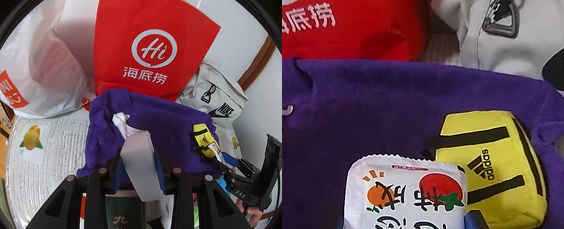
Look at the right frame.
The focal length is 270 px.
The spot at pixel (x=532, y=93) and the white snack packet near (x=404, y=213): which of them is farther from the lens? Use a full sentence.
Comparing the spot at pixel (x=532, y=93) with the white snack packet near (x=404, y=213), the object at greater depth is the spot at pixel (x=532, y=93).

Which of the spot at pixel (x=393, y=217) and the spot at pixel (x=340, y=120) is at the front, depth-wise? Use a full sentence.
Of the spot at pixel (x=393, y=217) and the spot at pixel (x=340, y=120), the camera is closer to the spot at pixel (x=393, y=217).

Is the spot at pixel (x=511, y=164) nearer to the camera than the spot at pixel (x=491, y=52), or the other way round? Use a full sentence.
Of the spot at pixel (x=491, y=52) and the spot at pixel (x=511, y=164), nearest the camera position is the spot at pixel (x=511, y=164).

What distance is the spot at pixel (x=443, y=220) from the camera at? Use a full sentence.
The spot at pixel (x=443, y=220) has a depth from the camera of 0.109m.

